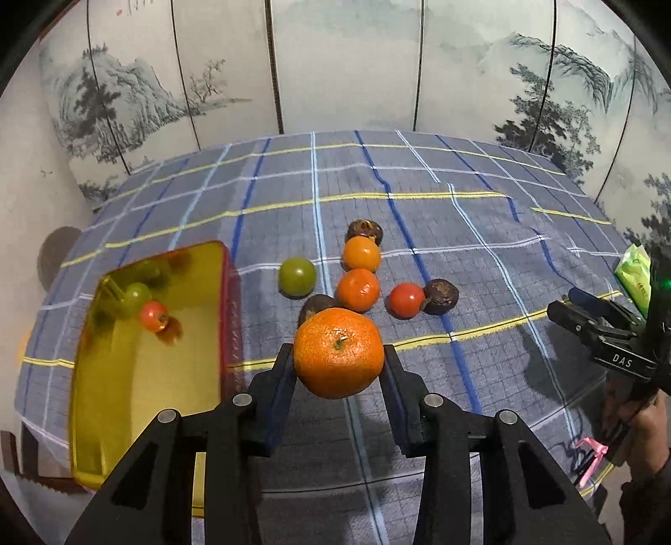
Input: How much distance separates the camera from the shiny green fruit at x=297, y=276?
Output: 22.7 cm
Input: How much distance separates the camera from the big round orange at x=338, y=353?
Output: 9.2 cm
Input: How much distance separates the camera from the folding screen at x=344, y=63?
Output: 61.6 cm
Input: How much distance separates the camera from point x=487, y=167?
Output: 44.4 cm
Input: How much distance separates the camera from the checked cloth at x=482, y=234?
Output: 30.2 cm
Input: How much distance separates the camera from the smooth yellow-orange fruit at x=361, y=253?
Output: 24.4 cm
